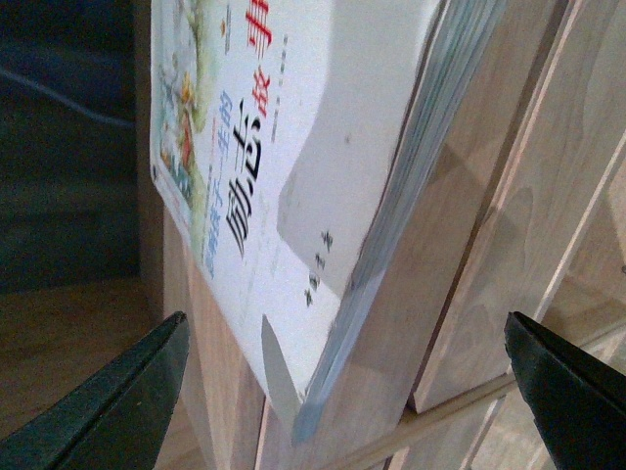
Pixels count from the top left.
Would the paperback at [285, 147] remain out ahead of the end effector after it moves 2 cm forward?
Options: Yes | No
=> Yes
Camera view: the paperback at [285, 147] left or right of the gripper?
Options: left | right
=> left
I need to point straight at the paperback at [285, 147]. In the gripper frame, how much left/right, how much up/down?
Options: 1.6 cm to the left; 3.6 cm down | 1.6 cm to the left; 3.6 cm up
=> 1.6 cm to the left; 3.6 cm up
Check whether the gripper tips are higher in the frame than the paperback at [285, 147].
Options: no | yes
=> no
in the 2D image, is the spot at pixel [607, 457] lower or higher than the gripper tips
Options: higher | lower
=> lower
